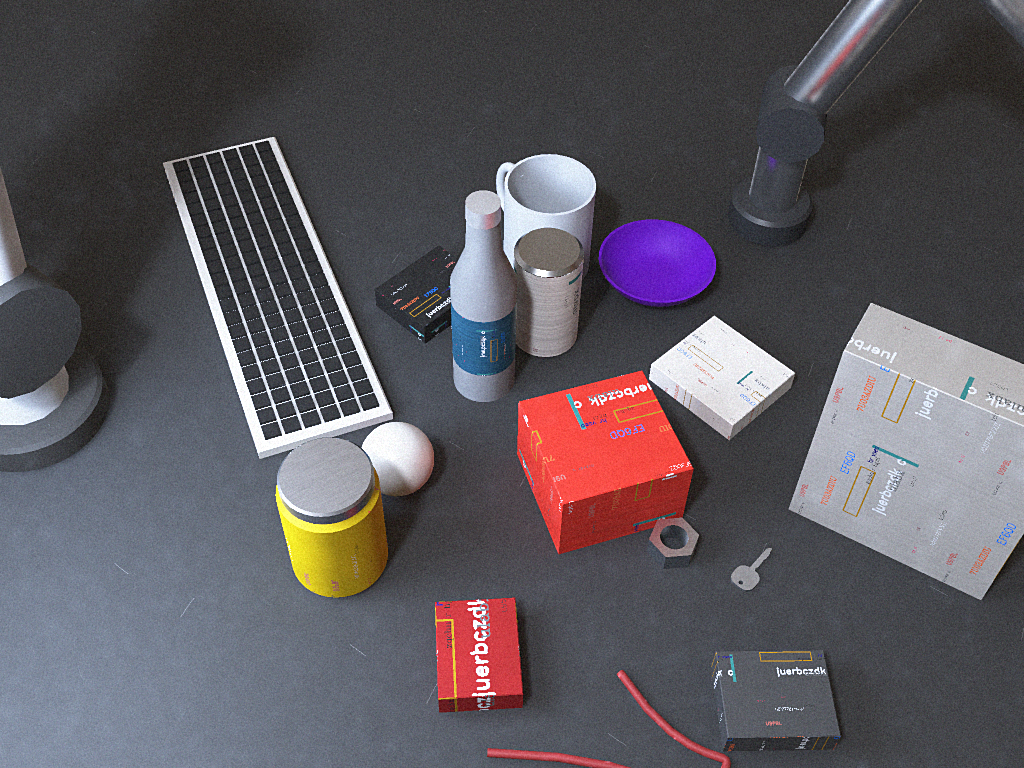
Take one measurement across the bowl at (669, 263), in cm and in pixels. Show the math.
Actual size ~ 12.1 cm
Opposite edges: (599, 263), (715, 263)
Size in the image = 715 - 599 = 116 px
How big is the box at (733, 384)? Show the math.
Actual size ~ 10.7 cm
Opposite edges: (679, 343), (764, 408)
Size in the image = sqrt((764 - 679)**2 + (408 - 343)**2) = 107 px
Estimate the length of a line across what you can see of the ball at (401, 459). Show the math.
Actual size ~ 6.4 cm
Opposite edges: (386, 423), (415, 490)
Size in the image = sqrt((415 - 386)**2 + (490 - 423)**2) = 73 px
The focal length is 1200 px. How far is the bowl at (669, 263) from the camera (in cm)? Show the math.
Depth = focal length * actual size / size in the image = 1200 * 12.1 / 116 = 125.2 cm
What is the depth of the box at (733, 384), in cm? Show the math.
Depth = focal length * actual size / size in the image = 1200 * 10.7 / 107 = 120.0 cm
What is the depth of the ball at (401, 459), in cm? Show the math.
Depth = focal length * actual size / size in the image = 1200 * 6.4 / 73 = 105.2 cm
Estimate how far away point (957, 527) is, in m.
0.987
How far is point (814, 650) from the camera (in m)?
0.973
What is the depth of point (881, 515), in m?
1.028
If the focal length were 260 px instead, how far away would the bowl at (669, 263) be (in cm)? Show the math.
Depth = focal length * actual size / size in the image = 260 * 12.1 / 116 = 27.1 cm
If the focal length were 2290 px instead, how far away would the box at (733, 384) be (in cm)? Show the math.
Depth = focal length * actual size / size in the image = 2290 * 10.7 / 107 = 229.0 cm
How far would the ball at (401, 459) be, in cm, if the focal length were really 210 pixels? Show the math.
Depth = focal length * actual size / size in the image = 210 * 6.4 / 73 = 18.4 cm
